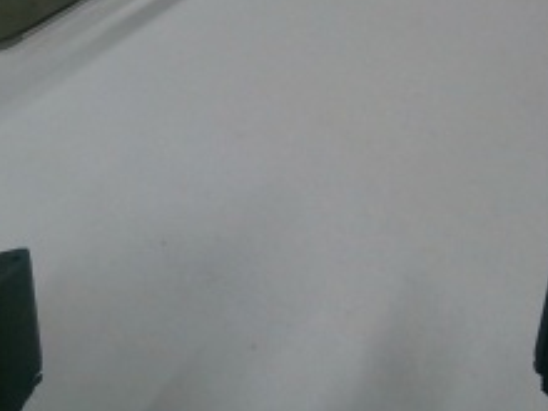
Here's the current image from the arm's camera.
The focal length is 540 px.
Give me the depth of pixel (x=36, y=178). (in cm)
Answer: 16.4
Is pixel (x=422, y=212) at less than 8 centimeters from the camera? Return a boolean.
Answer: False
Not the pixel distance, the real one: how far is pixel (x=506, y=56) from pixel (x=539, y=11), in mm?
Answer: 47
